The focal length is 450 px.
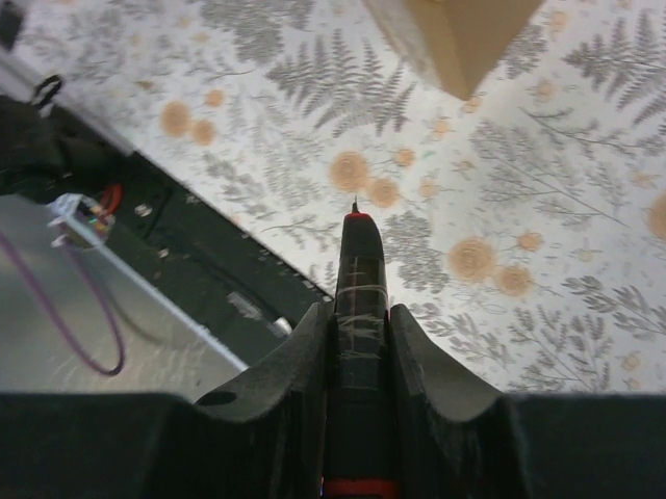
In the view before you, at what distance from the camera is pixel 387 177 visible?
1.429ft

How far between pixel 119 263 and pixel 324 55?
1.121 ft

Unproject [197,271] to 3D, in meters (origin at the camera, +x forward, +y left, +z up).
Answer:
(0.514, 0.151, -0.025)

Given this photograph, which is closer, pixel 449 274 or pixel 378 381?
pixel 378 381

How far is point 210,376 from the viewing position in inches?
20.44

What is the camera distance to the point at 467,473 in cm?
5.2

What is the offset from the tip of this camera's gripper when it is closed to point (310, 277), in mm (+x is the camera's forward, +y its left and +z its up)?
(321, 32, -9)

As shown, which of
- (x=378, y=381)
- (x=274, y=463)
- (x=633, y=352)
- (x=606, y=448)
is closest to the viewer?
(x=606, y=448)

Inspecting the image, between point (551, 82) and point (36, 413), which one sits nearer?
point (36, 413)

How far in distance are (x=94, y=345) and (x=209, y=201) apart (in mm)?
248

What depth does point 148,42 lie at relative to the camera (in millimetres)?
523

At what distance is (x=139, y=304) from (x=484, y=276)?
0.397 meters

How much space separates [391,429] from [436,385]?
0.097 feet

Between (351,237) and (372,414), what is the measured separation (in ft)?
0.277

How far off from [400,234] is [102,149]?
35.4cm

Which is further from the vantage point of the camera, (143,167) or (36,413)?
(143,167)

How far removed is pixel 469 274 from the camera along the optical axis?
414 mm

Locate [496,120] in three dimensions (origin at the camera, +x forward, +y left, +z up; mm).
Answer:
(397, -148, 117)

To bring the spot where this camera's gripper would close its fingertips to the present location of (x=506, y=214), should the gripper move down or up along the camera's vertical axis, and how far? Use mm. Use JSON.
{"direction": "up", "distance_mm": 52}

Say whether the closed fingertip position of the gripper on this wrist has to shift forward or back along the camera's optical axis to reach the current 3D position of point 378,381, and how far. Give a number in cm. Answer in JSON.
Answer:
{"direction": "back", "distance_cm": 3.7}

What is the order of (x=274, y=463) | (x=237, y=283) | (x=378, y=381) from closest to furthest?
(x=274, y=463)
(x=378, y=381)
(x=237, y=283)

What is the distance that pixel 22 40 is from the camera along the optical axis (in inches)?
23.23

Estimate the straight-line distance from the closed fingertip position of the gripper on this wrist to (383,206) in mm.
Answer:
299

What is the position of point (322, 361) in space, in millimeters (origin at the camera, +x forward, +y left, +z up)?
(116, 3, -29)

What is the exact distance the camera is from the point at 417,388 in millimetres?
80

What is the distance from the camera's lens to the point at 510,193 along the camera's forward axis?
0.397 metres

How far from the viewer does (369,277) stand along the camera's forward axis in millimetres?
151
